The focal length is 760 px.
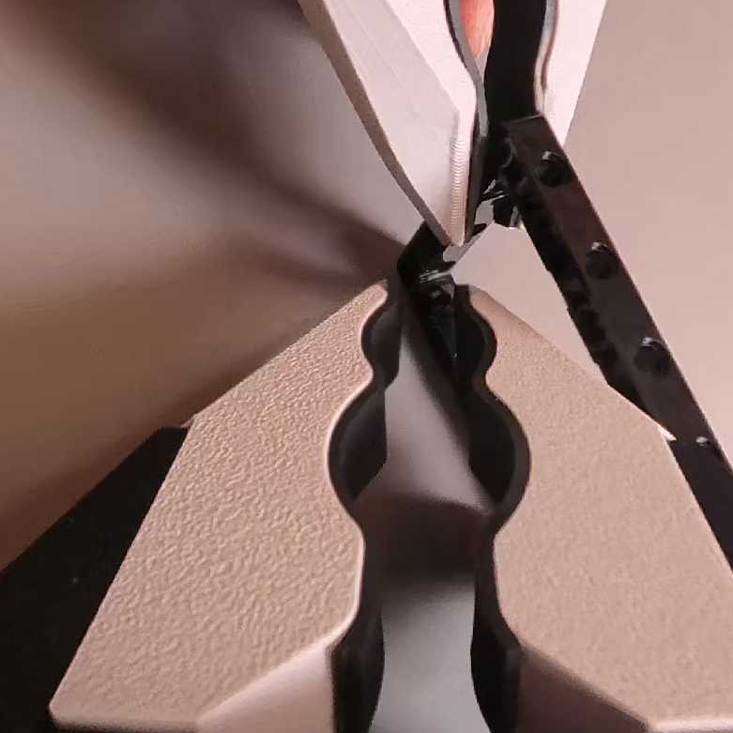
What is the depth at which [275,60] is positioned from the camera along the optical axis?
0.575 feet

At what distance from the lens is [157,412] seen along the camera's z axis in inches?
6.14

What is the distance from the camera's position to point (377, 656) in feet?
0.458

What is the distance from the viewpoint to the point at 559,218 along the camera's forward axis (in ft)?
0.364

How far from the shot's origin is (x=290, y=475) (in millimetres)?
89

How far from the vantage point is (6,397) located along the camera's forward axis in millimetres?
155

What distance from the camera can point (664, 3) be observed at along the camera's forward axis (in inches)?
7.33
